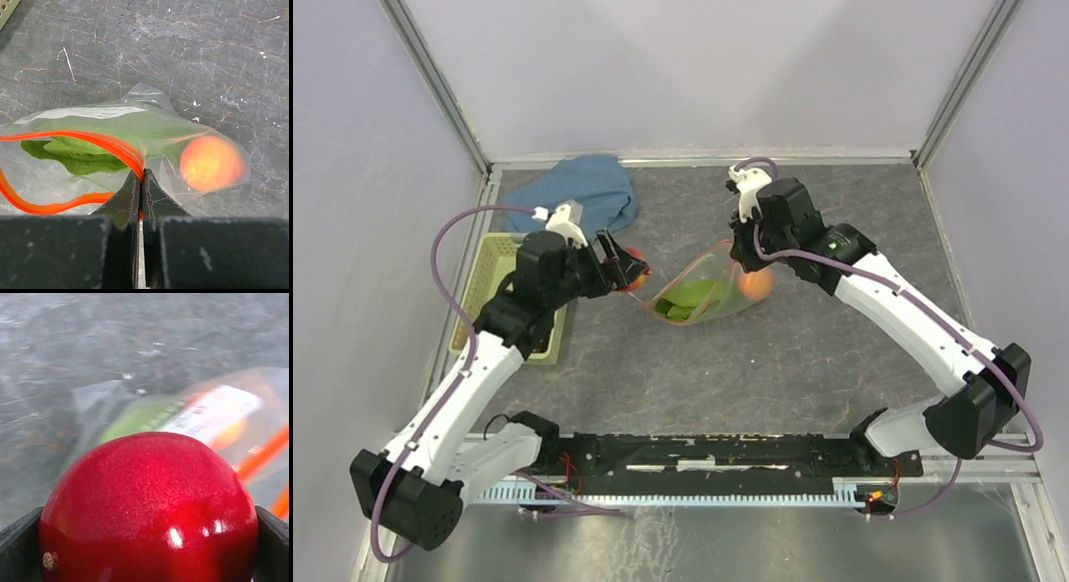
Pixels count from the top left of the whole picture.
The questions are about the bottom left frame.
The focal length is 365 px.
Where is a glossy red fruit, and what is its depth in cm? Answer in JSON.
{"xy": [149, 513], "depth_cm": 10.2}
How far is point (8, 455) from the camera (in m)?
0.34
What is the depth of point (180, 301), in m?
0.51
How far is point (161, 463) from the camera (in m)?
0.11
